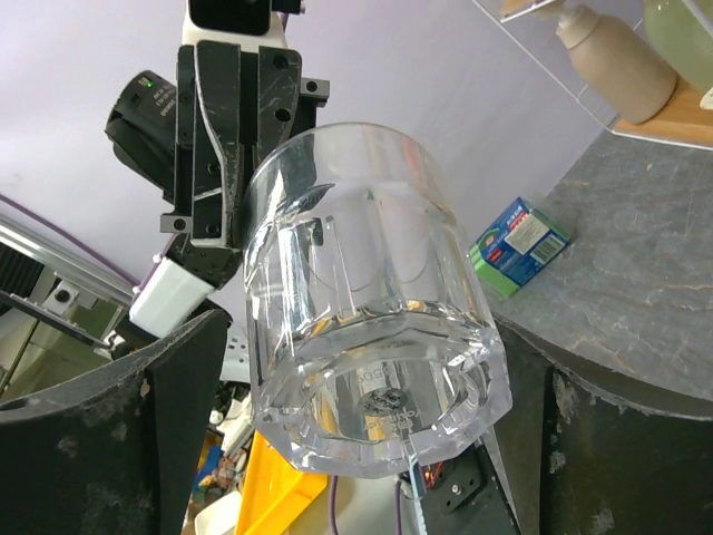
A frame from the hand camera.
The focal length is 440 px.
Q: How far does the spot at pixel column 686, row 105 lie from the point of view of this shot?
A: 52.1 centimeters
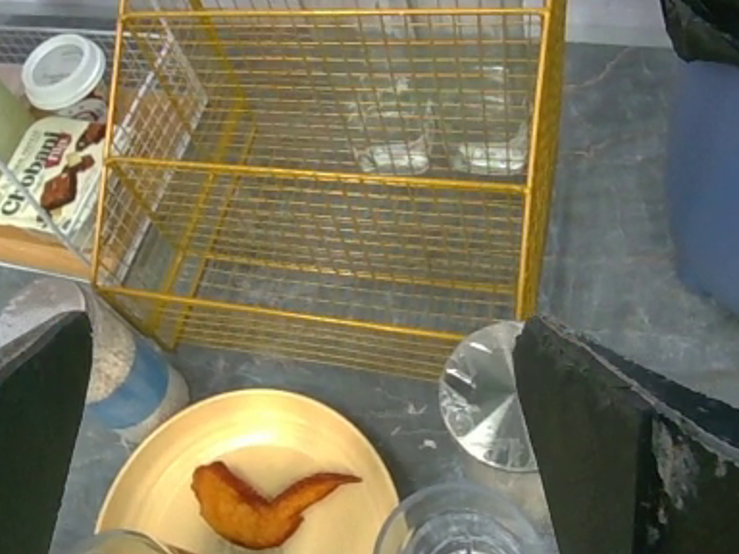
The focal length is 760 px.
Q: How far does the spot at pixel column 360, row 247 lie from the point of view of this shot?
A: 56.9 centimeters
